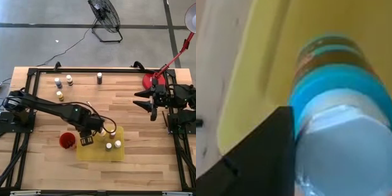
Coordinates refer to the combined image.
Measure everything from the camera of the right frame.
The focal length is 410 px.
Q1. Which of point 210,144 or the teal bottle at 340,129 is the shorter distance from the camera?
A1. the teal bottle at 340,129

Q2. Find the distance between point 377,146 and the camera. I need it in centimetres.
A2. about 9.6 centimetres

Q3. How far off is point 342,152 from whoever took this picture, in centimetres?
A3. about 9.8 centimetres

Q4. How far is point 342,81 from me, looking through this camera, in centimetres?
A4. about 11.7 centimetres

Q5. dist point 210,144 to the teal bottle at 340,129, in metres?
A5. about 0.163 metres

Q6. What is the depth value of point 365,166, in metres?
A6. about 0.098 metres

